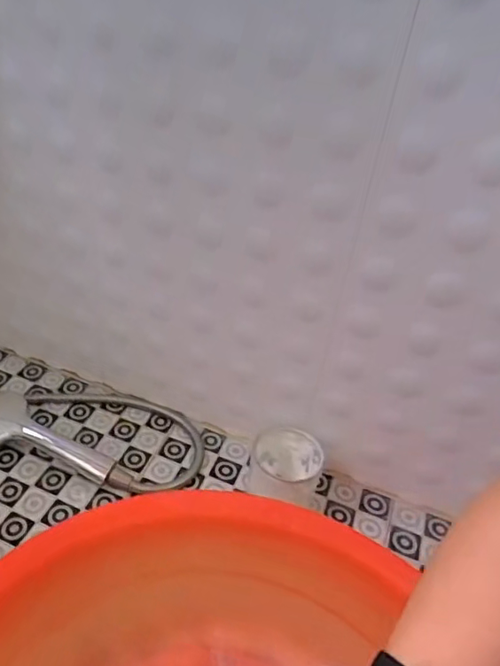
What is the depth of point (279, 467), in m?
0.568
